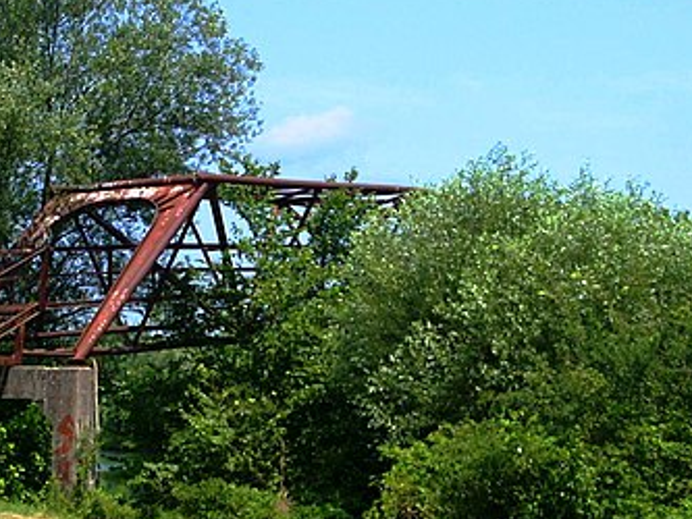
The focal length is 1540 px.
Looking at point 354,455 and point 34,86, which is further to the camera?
point 34,86

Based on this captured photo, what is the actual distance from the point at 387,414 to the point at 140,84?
50.7 ft

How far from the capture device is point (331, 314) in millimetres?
24348

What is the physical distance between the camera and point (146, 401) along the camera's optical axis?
24803mm

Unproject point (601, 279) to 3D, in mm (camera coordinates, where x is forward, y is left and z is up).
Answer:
(21793, -3543, -271)

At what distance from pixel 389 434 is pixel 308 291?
3.56 meters

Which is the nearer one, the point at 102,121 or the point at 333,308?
the point at 333,308

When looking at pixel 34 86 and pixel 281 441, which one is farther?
pixel 34 86

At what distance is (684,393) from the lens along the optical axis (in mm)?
19631

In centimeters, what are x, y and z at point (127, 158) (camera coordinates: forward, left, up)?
(3554, 508, 235)

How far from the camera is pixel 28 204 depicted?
3291cm

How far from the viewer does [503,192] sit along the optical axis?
24.0 m

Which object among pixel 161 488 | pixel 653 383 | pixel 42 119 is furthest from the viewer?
pixel 42 119

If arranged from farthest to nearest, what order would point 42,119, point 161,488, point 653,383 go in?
point 42,119
point 161,488
point 653,383

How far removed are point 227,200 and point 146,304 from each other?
2319 mm

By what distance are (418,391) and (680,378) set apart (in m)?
3.81

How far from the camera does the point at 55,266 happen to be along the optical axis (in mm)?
31743

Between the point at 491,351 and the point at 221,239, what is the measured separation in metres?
6.43

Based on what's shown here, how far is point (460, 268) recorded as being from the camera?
22.7m

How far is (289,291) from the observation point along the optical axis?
2510cm

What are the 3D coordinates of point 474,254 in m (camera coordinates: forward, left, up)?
(22.38, -1.84, 0.08)

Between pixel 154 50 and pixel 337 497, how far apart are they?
15.4 m

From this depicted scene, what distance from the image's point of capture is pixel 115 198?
1038 inches
